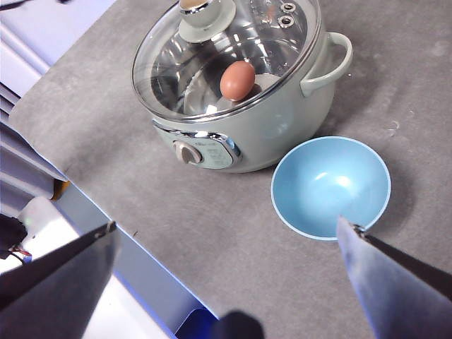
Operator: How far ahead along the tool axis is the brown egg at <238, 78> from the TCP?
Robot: 12.4 in.
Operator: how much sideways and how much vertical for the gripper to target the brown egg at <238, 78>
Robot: Right 0.4 in, up 1.2 in.
